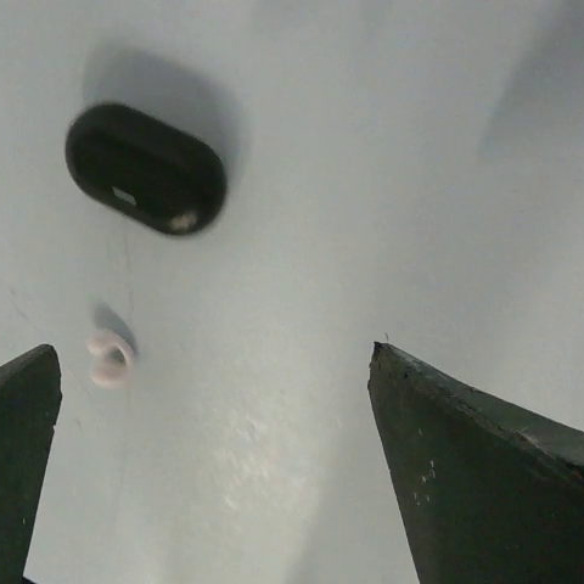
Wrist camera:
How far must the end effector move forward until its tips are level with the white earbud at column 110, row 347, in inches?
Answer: 2 inches
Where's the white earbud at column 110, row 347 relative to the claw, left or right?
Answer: left
